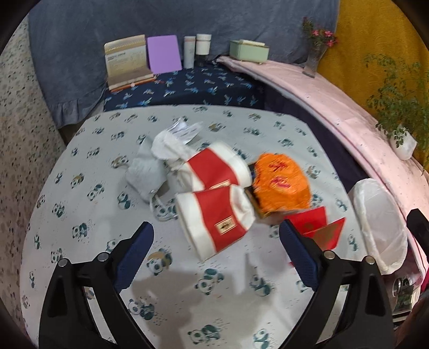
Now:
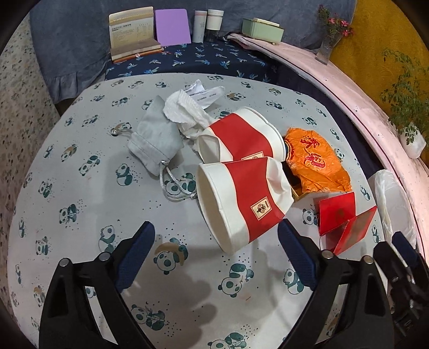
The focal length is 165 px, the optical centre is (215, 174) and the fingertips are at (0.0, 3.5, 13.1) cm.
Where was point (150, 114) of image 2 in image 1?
[142, 152]
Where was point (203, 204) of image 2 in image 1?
[183, 223]
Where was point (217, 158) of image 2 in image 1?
[191, 188]
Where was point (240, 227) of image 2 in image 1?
[206, 241]
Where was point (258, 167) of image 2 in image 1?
[222, 194]
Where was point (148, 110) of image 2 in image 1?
[141, 147]
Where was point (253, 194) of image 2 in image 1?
[217, 215]
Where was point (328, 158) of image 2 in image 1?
[294, 178]
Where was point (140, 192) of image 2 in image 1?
[137, 214]
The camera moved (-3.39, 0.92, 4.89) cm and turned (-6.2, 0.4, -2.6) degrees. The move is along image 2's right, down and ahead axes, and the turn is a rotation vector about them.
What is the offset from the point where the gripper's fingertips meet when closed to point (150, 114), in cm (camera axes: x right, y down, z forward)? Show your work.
In image 1: (142, 152)
Lens distortion: too large to triangulate
Depth ≈ 18.4 cm
Right of the camera ≈ -8.0 cm
Down from the camera ≈ -7.4 cm
From the fingertips = (right, down, depth) − fingertips = (-8.0, -7.4, 18.4) − (0.0, 3.5, 13.1) = (-8.0, -10.9, 5.3) cm
If I closed now, would that point be between the fingertips? no
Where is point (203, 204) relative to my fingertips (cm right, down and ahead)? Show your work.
In image 1: (183, 223)
Lens distortion: too large to triangulate
Depth ≈ 15.9 cm
Right of the camera = (x − centre x) × depth ÷ focal length = (203 − 215) × 15.9 ÷ 165 = -1.2 cm
Down from the camera = (y − centre y) × depth ÷ focal length = (204 − 174) × 15.9 ÷ 165 = 2.9 cm
From the fingertips = (right, down, depth) − fingertips = (-1.2, 2.9, 15.9) − (0.0, 3.5, 13.1) = (-1.2, -0.6, 2.8) cm
If I closed now, would that point be between the fingertips? no
